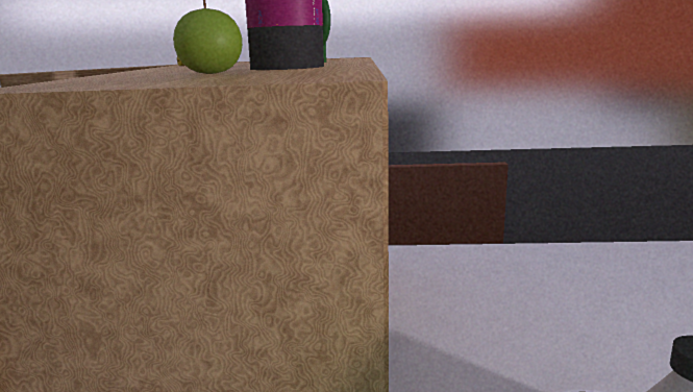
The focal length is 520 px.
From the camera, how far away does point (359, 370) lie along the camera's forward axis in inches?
14.39

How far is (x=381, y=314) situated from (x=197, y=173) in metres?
0.153

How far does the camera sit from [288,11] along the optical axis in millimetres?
485

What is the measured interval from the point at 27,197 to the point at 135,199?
0.239 ft

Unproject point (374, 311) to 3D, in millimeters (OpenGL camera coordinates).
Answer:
(19, -77, -352)

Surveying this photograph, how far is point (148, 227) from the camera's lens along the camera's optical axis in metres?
0.339

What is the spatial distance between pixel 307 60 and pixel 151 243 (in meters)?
0.248

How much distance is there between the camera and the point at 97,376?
37.3 cm

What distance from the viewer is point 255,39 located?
50.1 cm

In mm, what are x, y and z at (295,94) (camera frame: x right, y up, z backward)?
(-31, 61, -312)

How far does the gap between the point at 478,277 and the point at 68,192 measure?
0.624 metres

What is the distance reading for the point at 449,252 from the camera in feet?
2.969

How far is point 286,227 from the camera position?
33.7 centimetres

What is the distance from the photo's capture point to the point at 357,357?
362 mm

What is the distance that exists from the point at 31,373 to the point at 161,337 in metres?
0.105

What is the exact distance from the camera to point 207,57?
44.6 centimetres

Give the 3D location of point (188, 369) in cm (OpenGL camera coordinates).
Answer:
(-11.3, -12.4, -36.9)

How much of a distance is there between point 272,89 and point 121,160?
0.353 feet
